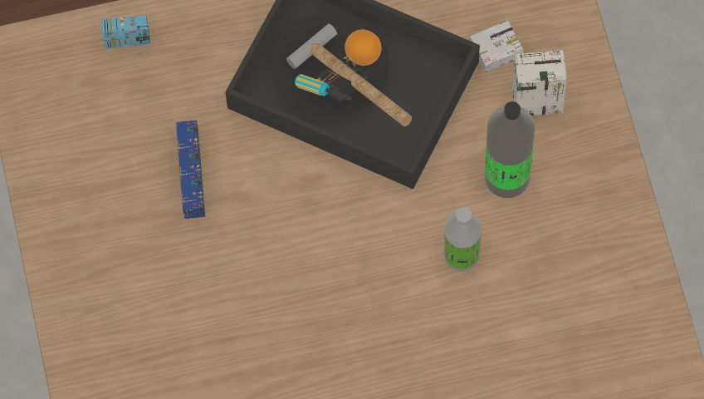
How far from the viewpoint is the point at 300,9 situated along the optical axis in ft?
18.805

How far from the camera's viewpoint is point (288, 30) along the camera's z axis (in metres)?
5.687

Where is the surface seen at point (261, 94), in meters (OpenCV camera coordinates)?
(-0.176, -0.205, 5.661)

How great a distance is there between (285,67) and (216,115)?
165 millimetres

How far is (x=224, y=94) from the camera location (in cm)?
566.6

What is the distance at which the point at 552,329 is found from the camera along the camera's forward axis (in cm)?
546.2

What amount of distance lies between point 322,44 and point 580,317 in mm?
745

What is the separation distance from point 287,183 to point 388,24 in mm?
383

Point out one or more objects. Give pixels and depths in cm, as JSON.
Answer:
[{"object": "box", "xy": [190, 169], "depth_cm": 555.5}, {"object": "hammer", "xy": [345, 72], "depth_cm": 560.6}]

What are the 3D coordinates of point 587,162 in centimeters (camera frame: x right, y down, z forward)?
(45.3, -7.1, 559.5)

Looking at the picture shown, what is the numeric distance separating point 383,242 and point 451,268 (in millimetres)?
140

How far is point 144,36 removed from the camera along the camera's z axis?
5676 mm

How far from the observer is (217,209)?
219.33 inches

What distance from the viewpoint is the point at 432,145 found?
5.582m

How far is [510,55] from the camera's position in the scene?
18.549 feet
